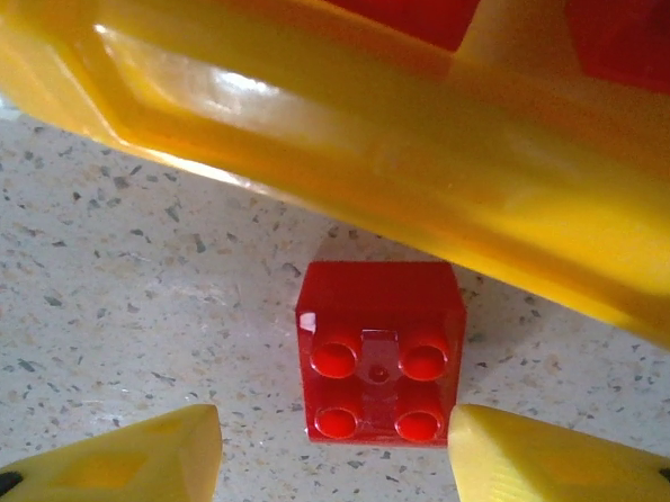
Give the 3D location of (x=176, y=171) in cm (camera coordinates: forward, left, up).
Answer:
(9.3, 3.3, 1.7)

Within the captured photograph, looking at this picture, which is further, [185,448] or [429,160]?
[185,448]

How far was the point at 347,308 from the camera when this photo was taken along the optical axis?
0.09m

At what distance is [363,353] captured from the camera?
87 mm

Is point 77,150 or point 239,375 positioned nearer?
point 77,150

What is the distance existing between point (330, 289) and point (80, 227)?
60mm

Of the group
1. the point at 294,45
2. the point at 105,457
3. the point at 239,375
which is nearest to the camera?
the point at 294,45

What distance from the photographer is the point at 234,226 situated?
97 millimetres

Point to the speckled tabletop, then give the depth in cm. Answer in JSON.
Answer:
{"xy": [101, 269], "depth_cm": 10.5}

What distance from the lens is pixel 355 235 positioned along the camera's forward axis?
3.75 inches

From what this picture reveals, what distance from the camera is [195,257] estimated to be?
0.332 feet

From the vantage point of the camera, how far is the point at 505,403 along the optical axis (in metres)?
0.11

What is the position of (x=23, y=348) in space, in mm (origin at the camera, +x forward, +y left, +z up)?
(118, 86, -27)

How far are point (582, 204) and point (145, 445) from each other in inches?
2.85

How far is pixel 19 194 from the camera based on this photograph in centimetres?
9.8

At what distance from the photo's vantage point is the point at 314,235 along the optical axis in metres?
0.10

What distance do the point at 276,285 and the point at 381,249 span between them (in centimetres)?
2.6

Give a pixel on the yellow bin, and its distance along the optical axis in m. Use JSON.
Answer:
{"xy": [417, 168], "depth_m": 0.051}

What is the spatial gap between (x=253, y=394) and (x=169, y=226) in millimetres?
51

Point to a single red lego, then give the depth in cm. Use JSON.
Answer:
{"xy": [381, 365], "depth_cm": 8.8}
